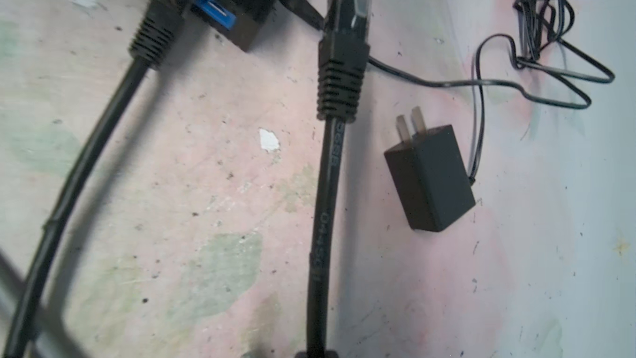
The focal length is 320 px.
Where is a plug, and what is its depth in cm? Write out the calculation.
Location: (425, 163)
Opposite edges: (393, 181), (461, 157)
Size in the image = sqrt((461 - 393)^2 + (181 - 157)^2) = 72 px
Physical size ≈ 4.0 cm
Depth = focal length * physical size / size in the image = 320 * 4.0 / 72 = 17.8 cm
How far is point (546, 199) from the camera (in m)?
0.27
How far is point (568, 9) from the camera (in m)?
0.25
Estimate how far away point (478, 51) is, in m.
0.23
